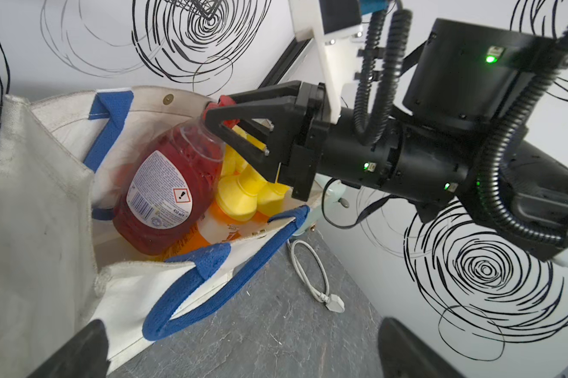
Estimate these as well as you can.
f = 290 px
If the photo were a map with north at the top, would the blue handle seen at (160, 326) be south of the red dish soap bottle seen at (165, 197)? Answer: yes
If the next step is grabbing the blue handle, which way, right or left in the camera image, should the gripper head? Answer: left
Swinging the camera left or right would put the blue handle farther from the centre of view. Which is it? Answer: right
